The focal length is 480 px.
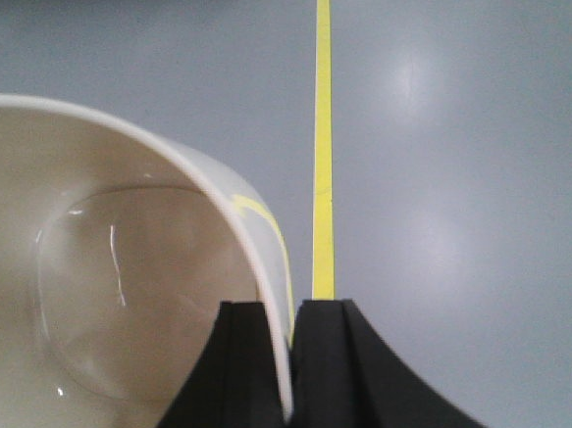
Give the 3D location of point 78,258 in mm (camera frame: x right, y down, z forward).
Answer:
(-82, 17, 192)

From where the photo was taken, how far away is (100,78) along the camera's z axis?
71.80 inches

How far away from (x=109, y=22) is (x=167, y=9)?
25.2 centimetres

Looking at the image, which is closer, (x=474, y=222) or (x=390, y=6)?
(x=474, y=222)

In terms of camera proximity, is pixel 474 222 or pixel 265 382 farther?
pixel 474 222

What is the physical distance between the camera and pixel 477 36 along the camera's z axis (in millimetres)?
1836

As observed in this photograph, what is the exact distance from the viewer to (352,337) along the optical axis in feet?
0.319

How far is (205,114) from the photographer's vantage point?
1.653 m

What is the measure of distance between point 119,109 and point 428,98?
1.063m

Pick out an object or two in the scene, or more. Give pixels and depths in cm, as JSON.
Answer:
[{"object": "grey floor", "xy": [463, 180], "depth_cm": 138.6}, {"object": "white bin", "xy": [121, 277], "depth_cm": 20.0}]

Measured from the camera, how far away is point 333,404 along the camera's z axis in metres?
0.086

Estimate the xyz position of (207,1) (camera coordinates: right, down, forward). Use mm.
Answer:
(-348, -946, 2145)

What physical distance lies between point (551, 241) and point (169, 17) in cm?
171.1

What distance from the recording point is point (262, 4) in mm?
2096

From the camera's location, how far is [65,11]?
2.176m

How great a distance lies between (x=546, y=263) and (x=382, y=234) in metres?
0.395

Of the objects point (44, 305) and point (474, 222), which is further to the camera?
point (474, 222)

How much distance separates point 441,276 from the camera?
1.196m
